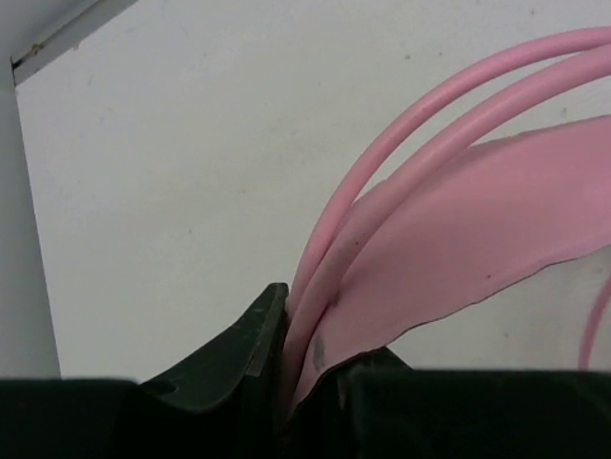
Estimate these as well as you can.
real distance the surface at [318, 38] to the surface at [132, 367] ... 28.8 centimeters
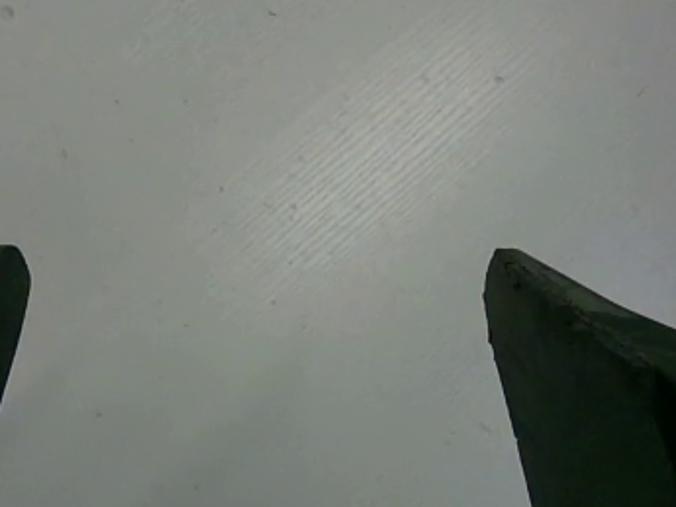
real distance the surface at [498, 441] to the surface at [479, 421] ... 1.4 centimeters
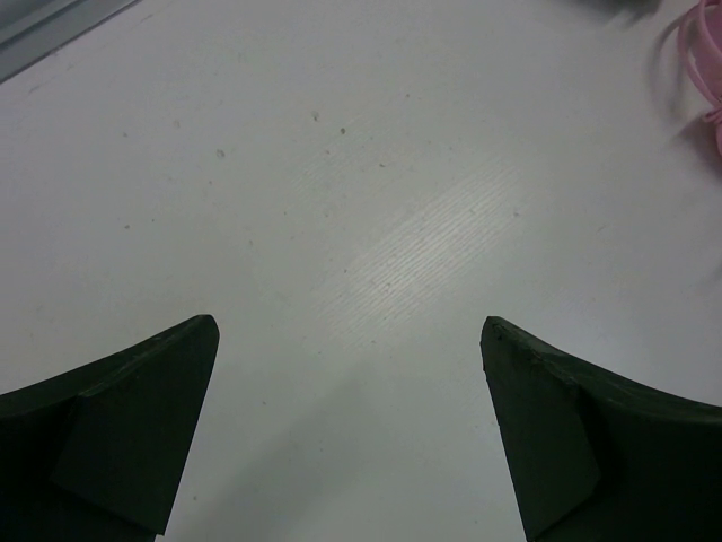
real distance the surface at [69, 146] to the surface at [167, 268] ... 13.2 centimeters
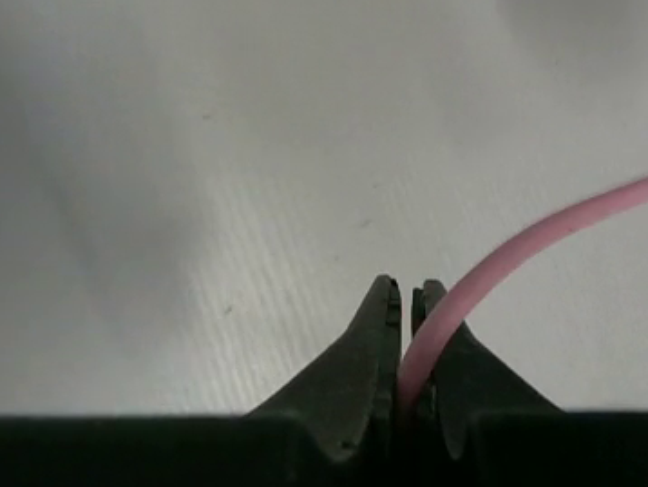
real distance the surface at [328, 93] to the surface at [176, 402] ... 13.4 centimeters
